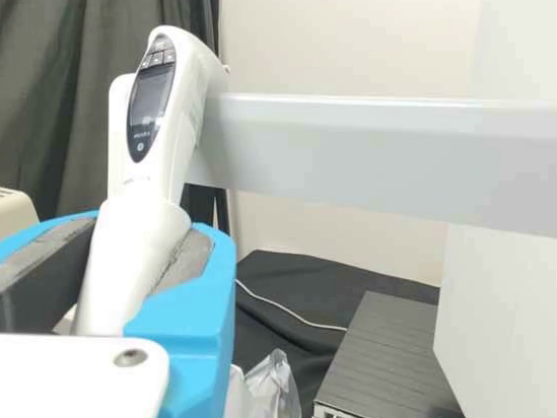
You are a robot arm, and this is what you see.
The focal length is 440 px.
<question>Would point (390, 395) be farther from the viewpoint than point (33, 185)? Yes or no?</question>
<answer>no</answer>
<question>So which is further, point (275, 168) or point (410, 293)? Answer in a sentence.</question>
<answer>Point (410, 293) is farther.</answer>
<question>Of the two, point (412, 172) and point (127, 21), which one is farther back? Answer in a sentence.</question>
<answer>Point (127, 21) is the more distant one.</answer>
